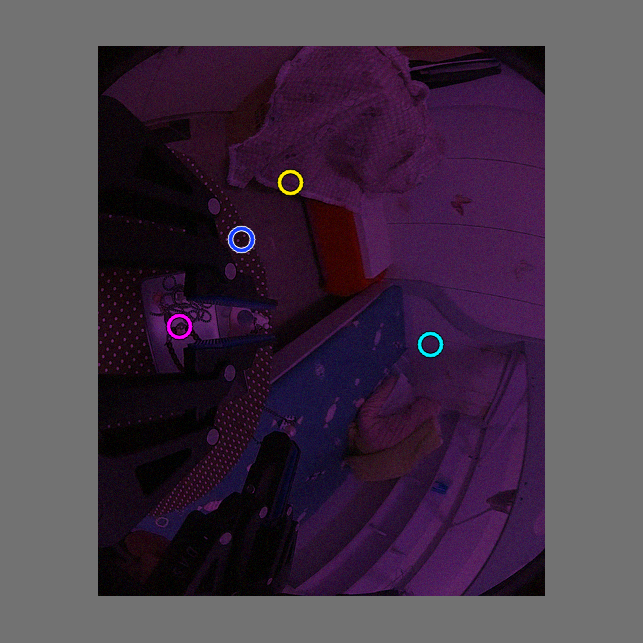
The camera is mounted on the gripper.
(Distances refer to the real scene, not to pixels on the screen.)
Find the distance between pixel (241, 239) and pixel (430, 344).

149.0 centimeters

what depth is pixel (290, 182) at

75.6 centimeters

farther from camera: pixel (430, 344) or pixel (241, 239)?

Pixel (430, 344)

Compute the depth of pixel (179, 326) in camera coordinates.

20.7 centimeters

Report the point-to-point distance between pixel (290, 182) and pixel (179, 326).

81.4 centimeters

